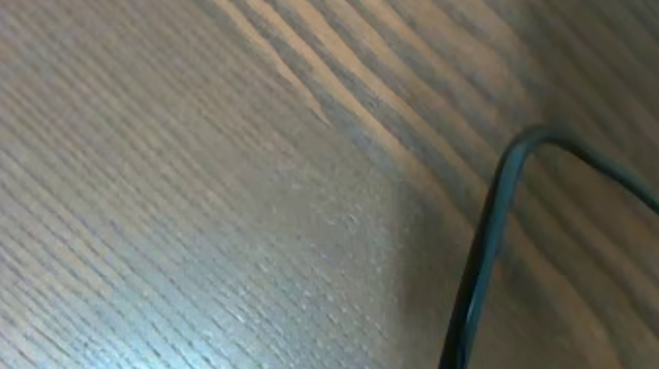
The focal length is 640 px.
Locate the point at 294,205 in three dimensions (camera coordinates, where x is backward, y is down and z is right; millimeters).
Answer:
(-204, 7, -10)

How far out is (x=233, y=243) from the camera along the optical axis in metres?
0.203

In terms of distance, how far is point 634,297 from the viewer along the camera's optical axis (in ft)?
0.646

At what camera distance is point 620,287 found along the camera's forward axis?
198 millimetres

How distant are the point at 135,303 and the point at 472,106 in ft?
0.400

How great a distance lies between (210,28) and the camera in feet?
0.698

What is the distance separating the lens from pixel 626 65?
208 millimetres

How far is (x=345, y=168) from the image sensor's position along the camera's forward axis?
20.6 centimetres

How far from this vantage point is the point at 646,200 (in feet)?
0.660

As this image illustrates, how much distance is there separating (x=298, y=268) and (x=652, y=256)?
0.386 ft

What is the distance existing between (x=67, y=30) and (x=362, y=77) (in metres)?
0.090

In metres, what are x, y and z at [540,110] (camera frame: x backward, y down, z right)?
(-0.207, -0.025, 0.070)

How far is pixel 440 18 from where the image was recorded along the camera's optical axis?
211mm

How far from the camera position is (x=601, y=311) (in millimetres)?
197

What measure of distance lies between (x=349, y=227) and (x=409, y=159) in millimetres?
29

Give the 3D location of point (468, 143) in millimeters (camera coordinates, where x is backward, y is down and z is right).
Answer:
(-206, -13, 45)

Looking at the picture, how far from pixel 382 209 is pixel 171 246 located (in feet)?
0.215

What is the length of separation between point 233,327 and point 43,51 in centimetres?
10.1
